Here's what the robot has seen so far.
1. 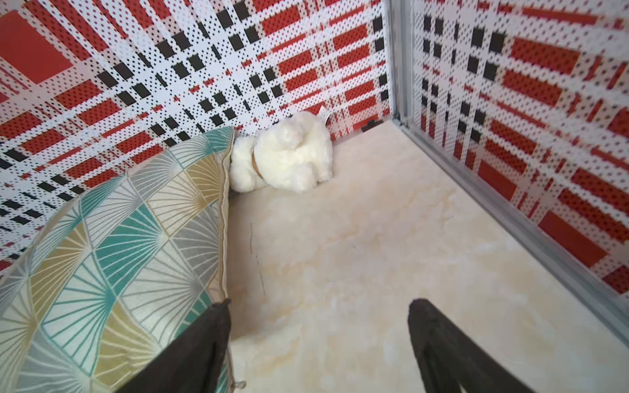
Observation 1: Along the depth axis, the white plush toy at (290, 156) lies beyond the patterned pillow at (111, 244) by 14.5 centimeters.
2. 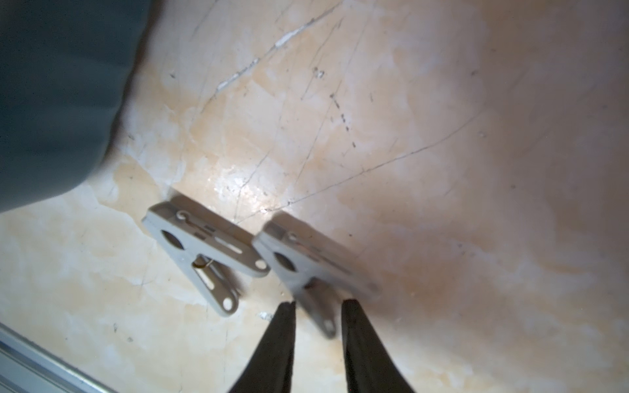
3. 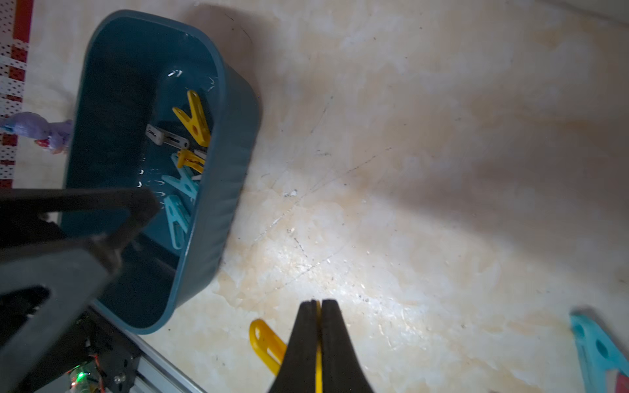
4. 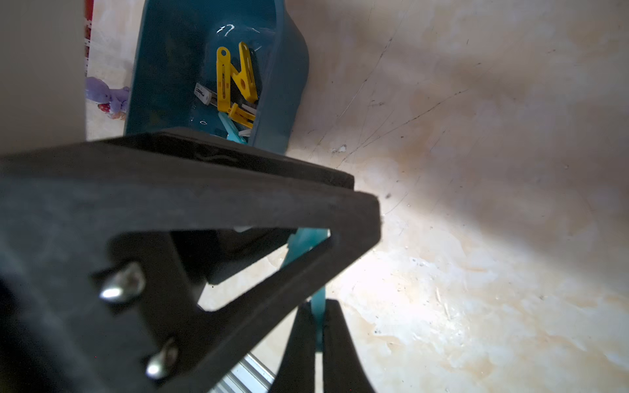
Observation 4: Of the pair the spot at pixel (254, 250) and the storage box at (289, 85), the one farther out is the storage box at (289, 85).
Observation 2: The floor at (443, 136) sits 8.3 centimeters from the camera.
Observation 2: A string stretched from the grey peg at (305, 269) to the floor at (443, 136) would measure 7.3 centimeters.
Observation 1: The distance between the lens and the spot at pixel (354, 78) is 47.7 centimeters.
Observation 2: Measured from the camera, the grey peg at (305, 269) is 9.2 centimeters away.
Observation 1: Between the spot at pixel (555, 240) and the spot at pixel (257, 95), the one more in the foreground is the spot at pixel (555, 240).
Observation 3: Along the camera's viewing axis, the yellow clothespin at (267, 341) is 9.5 centimeters out.
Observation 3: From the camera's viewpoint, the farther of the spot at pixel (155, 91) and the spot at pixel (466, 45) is the spot at pixel (155, 91).
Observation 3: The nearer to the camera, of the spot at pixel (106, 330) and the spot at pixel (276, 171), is the spot at pixel (276, 171).
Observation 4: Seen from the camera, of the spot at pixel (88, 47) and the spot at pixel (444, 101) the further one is the spot at pixel (88, 47).
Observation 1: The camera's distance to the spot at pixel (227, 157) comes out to 44.1 centimeters.
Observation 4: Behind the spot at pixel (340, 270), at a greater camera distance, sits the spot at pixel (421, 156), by 10.3 centimeters.
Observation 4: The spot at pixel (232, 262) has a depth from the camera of 10.4 centimeters.
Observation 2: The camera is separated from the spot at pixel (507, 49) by 7.5 centimeters.
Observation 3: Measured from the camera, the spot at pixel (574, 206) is 14.8 centimeters away.
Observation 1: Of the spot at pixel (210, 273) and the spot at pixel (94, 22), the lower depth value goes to the spot at pixel (210, 273).
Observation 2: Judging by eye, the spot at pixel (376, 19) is 7.7 centimeters from the camera.
